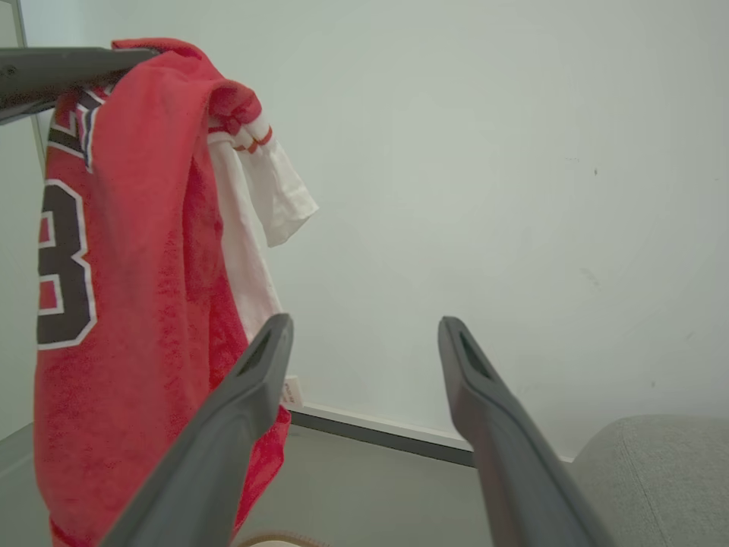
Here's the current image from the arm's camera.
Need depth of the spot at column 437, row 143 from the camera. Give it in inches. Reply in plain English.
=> The camera is 24.8 inches from the spot at column 437, row 143.
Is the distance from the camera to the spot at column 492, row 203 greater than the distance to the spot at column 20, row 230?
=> no
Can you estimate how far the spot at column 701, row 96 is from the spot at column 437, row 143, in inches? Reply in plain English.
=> Roughly 14.4 inches.
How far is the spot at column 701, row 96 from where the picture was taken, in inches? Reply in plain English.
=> I'd estimate 19.5 inches.
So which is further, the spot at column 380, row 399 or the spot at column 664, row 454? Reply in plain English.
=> I'd go with the spot at column 380, row 399.
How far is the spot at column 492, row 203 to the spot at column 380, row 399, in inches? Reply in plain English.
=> I'd say 18.1 inches.
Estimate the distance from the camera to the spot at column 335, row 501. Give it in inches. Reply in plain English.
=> The depth is 26.8 inches.
